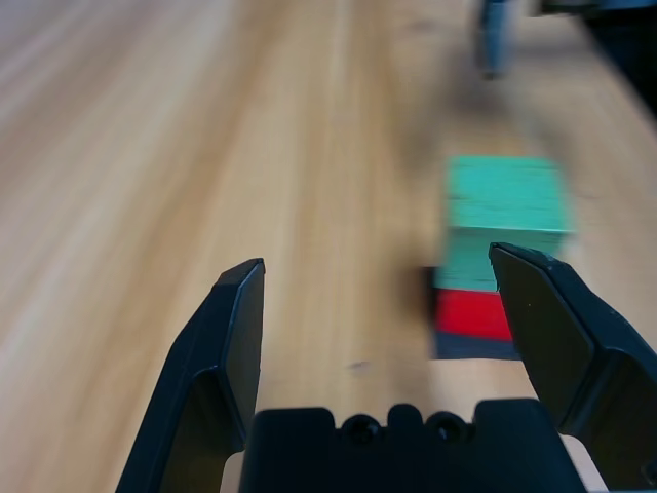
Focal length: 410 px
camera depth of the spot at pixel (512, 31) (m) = 0.387
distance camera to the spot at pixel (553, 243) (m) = 0.151
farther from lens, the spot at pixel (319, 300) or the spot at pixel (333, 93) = spot at pixel (333, 93)
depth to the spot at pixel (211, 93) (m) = 0.364
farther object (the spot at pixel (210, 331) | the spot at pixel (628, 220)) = spot at pixel (628, 220)
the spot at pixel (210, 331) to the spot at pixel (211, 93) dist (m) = 0.331
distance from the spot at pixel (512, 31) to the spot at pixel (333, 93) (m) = 0.192
